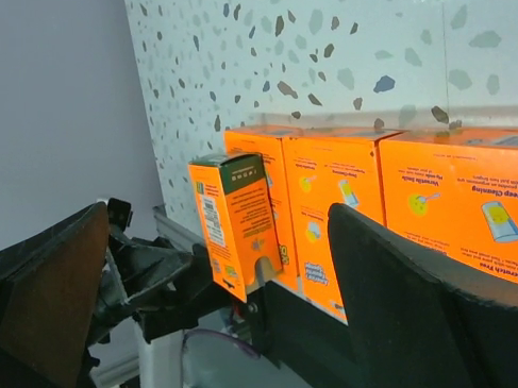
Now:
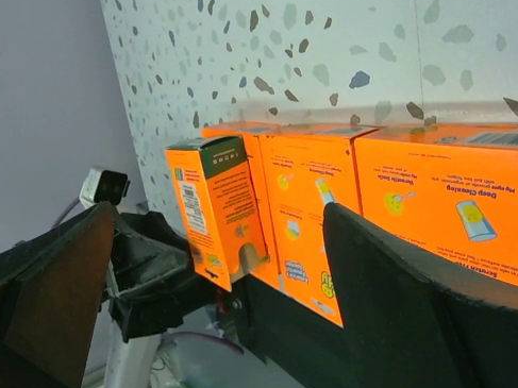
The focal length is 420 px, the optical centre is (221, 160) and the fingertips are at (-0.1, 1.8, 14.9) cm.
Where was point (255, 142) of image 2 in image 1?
[278, 145]
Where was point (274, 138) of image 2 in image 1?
[298, 140]
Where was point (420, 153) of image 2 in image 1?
[446, 154]
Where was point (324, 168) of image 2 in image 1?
[348, 169]
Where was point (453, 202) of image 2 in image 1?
[478, 203]
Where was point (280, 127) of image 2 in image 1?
[302, 130]
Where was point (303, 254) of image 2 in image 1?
[323, 256]
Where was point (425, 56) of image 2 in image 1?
[452, 61]
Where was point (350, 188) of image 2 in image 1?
[373, 189]
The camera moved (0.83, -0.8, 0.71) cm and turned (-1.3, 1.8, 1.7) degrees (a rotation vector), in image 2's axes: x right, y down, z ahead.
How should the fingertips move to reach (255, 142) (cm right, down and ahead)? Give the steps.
Match in image 1: (278, 145)
Lens distortion: small
With the camera's turn undone = (278, 145) rotated by (1.3, -1.8, -1.7) degrees = (264, 134)
Disparity in x = 264 - 255 = 9 px, too small to triangulate
Estimated depth: about 35.6 cm
Right of the camera = (x - centre x) * depth / focal length = (255 - 221) * 35.6 / 420 = 2.9 cm
Down from the camera = (y - centre y) * depth / focal length = (142 - 160) * 35.6 / 420 = -1.5 cm
From the fingertips = (right, down, depth) - fingertips = (2.9, -1.5, 35.6) - (-0.1, 1.8, 14.9) = (3.0, -3.3, 20.7) cm
Would the fingertips close on that exact spot? no
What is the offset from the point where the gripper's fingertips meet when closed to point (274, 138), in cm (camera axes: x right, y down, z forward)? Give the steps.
Match in image 1: (298, 140)
Lens distortion: small, but the point shifts too little to triangulate reliably
Estimated depth: about 33.2 cm
Right of the camera = (x - centre x) * depth / focal length = (274 - 221) * 33.2 / 420 = 4.2 cm
Down from the camera = (y - centre y) * depth / focal length = (138 - 160) * 33.2 / 420 = -1.7 cm
From the fingertips = (right, down, depth) - fingertips = (4.2, -1.7, 33.2) - (-0.1, 1.8, 14.9) = (4.3, -3.5, 18.3) cm
Would the fingertips close on that exact spot? no
